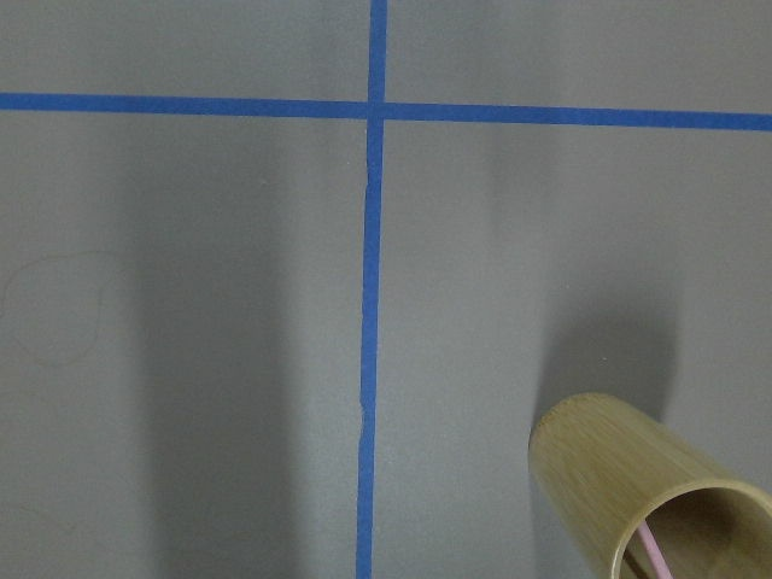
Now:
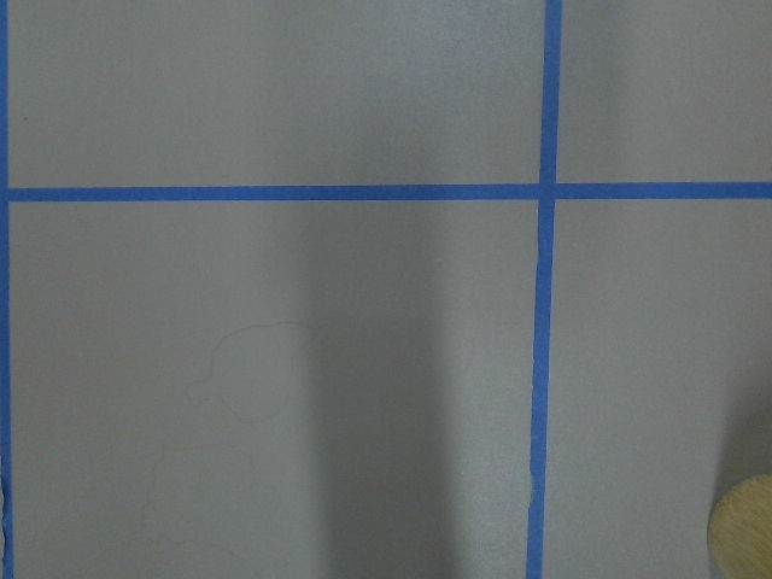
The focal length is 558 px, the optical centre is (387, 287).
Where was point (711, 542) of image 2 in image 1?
[530, 460]
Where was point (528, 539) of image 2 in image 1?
[360, 471]
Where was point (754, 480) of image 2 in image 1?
[569, 399]
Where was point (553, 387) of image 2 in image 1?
[382, 316]
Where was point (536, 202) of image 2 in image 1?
[364, 121]
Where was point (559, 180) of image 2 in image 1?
[387, 99]
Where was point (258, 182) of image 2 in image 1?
[53, 90]
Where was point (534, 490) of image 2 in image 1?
[365, 421]
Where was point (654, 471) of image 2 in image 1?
[479, 395]
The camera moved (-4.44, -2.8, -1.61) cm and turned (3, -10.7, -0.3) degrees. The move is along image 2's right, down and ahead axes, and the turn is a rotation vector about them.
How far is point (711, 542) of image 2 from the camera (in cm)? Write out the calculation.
In image 1: (530, 460)
Lens distortion: small
Without the rotation = (530, 460) rotated by (-3, 10.7, 0.3) degrees = (651, 507)
Disparity in x = 651 - 711 = -60 px
Pixels from centre = 651 - 387 = 264 px
Depth = (focal length * move right - pixels from centre * move ahead) / disparity = (558 * (-4.44) - 264 * (-1.61)) / (-60) = (-2477.52 - (-425.04)) / (-60) = -2052.48 / (-60) = 34.2 cm
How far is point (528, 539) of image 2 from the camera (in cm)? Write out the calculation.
In image 1: (360, 471)
Lens distortion: small
Without the rotation = (360, 471) rotated by (-3, 10.7, 0.3) degrees = (464, 506)
Disparity in x = 464 - 528 = -64 px
Pixels from centre = 464 - 387 = 77 px
Depth = (focal length * move right - pixels from centre * move ahead) / disparity = (558 * (-4.44) - 77 * (-1.61)) / (-64) = (-2477.52 - (-123.97)) / (-64) = -2353.55 / (-64) = 36.8 cm
